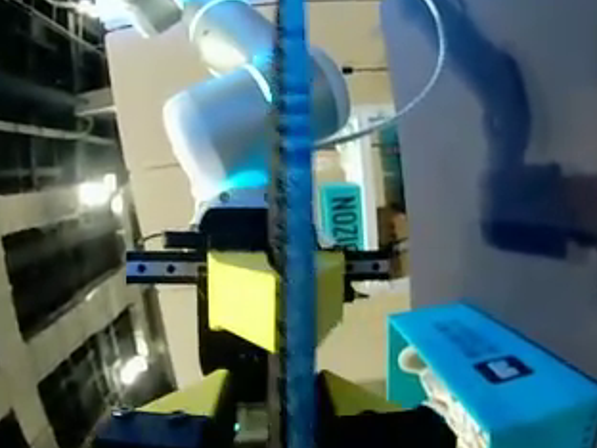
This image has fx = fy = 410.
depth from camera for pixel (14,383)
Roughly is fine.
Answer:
398 cm
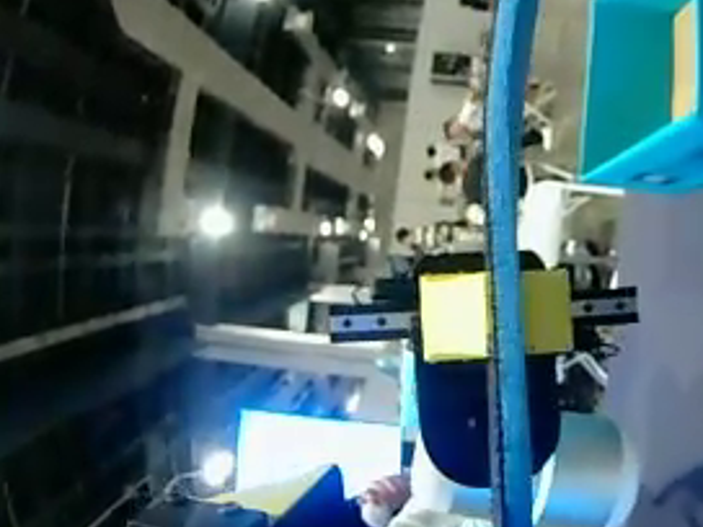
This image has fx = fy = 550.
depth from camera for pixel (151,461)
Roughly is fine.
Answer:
660 cm
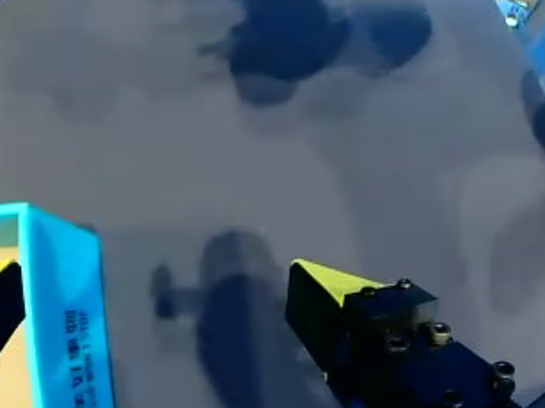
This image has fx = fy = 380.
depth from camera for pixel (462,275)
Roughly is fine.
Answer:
38 cm
